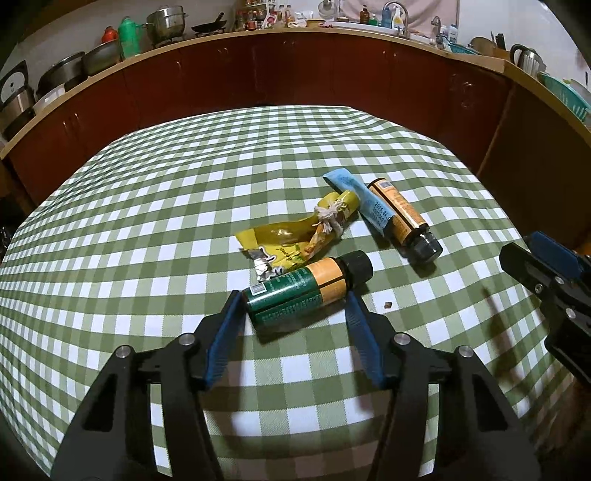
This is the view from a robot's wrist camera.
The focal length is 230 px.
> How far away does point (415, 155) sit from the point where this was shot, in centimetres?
22.5 centimetres
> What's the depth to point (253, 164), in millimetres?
217 millimetres
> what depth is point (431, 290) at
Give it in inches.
5.1 inches
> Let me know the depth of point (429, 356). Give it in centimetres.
6.5 centimetres
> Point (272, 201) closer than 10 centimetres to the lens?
no
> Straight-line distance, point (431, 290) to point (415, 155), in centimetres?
16.8 centimetres
